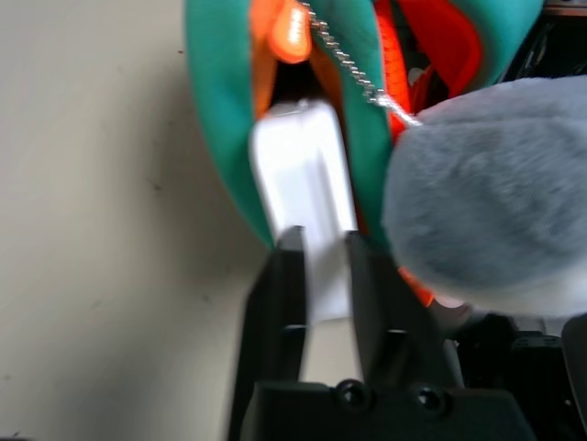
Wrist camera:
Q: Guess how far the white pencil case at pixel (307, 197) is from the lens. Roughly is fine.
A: The white pencil case at pixel (307, 197) has a depth from the camera of 14 cm.
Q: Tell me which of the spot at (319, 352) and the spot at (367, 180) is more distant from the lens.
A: Between the spot at (319, 352) and the spot at (367, 180), the more distant from the lens is the spot at (319, 352).
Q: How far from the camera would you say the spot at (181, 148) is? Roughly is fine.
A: The distance from the camera to the spot at (181, 148) is 33 cm.
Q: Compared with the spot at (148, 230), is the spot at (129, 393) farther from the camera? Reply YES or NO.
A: NO
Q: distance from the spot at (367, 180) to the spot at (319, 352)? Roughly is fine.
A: The spot at (367, 180) and the spot at (319, 352) are 17 cm apart.
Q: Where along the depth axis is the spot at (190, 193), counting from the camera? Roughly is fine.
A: The camera sees the spot at (190, 193) at a depth of 31 cm.
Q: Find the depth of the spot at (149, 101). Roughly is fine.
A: The spot at (149, 101) is at a depth of 35 cm.
